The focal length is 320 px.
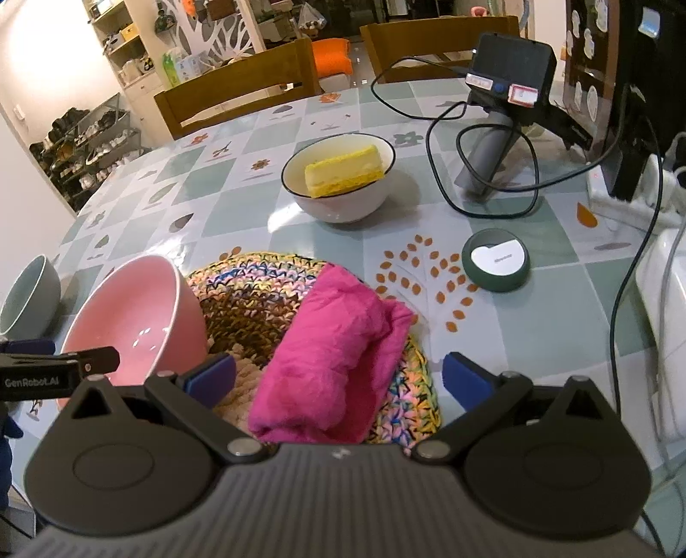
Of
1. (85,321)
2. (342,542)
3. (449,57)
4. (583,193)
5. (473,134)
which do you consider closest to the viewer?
(342,542)

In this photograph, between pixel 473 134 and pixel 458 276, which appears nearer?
pixel 458 276

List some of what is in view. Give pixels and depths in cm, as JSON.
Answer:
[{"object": "green round gadget", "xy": [497, 258], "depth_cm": 23.8}, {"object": "woven multicoloured mat", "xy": [257, 296], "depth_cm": 29.3}, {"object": "yellow sponge", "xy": [343, 170], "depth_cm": 25.0}, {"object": "folded magenta cloth", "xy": [330, 356], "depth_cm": 17.7}]

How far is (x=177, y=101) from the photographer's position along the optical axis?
0.648 metres

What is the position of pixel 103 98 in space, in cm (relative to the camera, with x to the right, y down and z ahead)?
(-203.5, -157.0, 187.7)

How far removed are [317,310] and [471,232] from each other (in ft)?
0.583

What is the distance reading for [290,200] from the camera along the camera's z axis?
38.0 cm

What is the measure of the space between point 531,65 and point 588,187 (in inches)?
5.61

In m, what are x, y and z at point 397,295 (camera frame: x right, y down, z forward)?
(0.050, 0.014, 0.265)

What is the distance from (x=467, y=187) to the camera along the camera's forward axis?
29.0cm

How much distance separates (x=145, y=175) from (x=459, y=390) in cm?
71.5

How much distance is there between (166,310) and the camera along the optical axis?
0.859 ft

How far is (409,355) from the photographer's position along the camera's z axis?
8.84 inches

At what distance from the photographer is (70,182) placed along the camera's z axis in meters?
2.330

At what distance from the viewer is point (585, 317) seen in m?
0.205

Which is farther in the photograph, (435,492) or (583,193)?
(583,193)

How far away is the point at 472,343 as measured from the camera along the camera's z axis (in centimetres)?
22.3

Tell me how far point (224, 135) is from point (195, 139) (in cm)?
9.7
